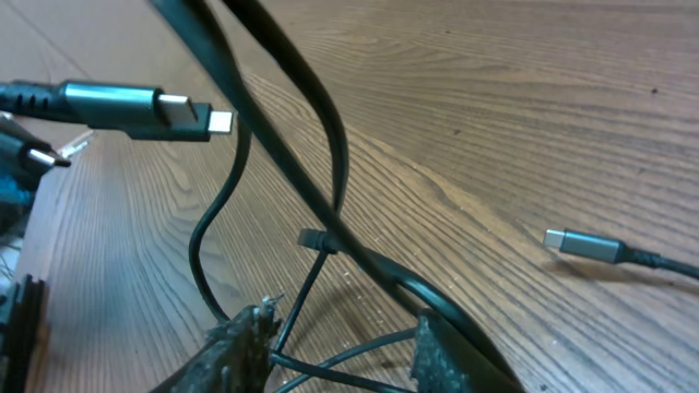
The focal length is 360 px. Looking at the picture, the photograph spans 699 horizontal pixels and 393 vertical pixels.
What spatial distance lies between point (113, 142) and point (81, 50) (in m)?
0.190

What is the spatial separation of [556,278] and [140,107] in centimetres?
19.1

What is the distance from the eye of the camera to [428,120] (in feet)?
0.970

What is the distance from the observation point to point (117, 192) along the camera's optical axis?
1.594 feet

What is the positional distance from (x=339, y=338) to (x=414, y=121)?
0.186m

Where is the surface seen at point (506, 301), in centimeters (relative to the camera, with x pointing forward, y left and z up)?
(18.0, -8.1, -5.5)

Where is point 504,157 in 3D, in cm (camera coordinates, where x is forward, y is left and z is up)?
(23.8, -10.6, 2.5)

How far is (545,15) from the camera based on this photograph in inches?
12.50

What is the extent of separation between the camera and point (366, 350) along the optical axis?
0.194m

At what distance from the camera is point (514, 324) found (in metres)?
0.172

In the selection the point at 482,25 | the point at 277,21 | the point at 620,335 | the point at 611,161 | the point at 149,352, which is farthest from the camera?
the point at 277,21

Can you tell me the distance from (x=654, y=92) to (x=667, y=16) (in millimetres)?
82

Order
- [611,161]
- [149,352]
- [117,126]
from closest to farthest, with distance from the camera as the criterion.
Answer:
[117,126] → [611,161] → [149,352]

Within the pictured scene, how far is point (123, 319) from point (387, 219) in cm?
24.6

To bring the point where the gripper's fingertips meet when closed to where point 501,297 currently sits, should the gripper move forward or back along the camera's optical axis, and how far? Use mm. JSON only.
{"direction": "forward", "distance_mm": 88}

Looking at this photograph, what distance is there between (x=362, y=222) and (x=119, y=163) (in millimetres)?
483

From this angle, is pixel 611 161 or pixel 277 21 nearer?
pixel 611 161

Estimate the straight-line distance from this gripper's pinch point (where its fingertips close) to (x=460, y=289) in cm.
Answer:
11.9

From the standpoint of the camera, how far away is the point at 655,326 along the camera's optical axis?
0.486ft

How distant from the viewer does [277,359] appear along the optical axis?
0.200m

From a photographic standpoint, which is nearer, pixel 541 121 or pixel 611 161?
pixel 611 161

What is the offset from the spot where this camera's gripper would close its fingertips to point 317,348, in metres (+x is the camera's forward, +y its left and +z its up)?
(0.115, 0.017, -0.056)

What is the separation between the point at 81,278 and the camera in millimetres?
380

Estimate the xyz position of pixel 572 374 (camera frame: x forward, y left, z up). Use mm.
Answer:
(150, -97, -77)

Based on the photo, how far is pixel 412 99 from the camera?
0.324 m

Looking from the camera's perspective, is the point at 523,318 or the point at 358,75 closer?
the point at 523,318

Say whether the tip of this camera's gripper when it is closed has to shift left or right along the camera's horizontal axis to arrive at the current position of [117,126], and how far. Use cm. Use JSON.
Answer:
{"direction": "left", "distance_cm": 5.7}
